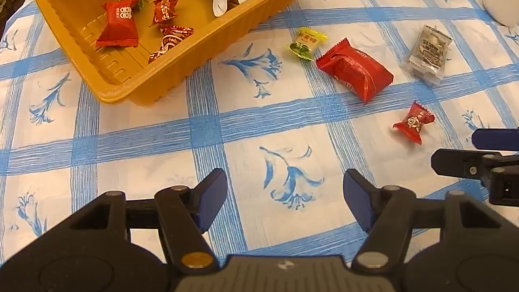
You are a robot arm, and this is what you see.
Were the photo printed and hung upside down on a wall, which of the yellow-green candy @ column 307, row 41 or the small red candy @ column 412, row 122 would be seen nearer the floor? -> The yellow-green candy.
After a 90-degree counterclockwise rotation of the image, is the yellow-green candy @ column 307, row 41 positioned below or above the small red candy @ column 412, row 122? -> Below.
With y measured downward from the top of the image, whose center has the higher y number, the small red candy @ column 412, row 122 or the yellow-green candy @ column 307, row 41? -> The small red candy.
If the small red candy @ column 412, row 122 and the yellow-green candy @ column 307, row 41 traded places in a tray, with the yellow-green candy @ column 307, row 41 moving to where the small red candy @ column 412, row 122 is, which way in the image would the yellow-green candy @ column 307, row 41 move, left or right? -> Right.
